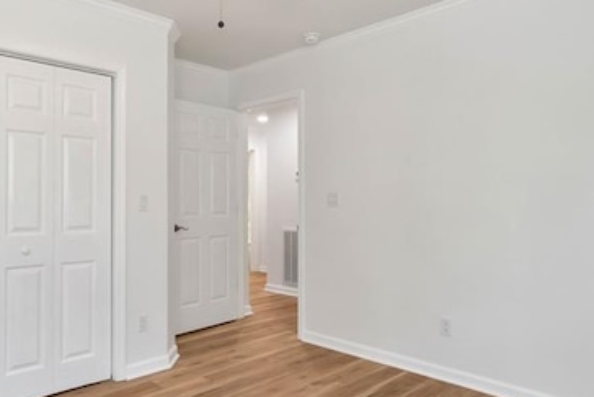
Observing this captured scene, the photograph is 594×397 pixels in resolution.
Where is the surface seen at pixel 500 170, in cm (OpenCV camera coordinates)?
(126, -17, 310)

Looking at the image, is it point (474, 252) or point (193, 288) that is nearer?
point (474, 252)

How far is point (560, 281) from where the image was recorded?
288cm

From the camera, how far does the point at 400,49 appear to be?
3.50m

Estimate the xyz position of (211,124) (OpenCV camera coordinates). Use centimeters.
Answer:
(-87, -72, 435)

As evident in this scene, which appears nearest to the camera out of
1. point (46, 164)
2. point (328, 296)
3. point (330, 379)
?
point (46, 164)

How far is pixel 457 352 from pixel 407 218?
0.97 meters

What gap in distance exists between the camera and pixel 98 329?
9.46ft

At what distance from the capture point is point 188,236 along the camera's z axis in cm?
412

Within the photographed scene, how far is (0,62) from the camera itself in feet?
7.99

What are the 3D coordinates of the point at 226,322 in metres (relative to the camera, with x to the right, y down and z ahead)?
(-0.74, 1.25, 4.47)

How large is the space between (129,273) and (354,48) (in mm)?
2477

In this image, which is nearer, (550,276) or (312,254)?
(550,276)

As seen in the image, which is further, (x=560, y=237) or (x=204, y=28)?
(x=204, y=28)

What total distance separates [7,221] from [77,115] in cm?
81

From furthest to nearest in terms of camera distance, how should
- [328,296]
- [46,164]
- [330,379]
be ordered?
[328,296], [330,379], [46,164]

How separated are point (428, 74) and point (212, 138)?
203cm

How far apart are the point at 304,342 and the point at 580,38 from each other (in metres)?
2.90

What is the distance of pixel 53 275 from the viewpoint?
267 centimetres

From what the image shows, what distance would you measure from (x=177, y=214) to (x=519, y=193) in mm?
2662

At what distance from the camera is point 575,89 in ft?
9.29

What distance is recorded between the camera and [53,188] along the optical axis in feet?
8.75

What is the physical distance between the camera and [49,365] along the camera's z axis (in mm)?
2636
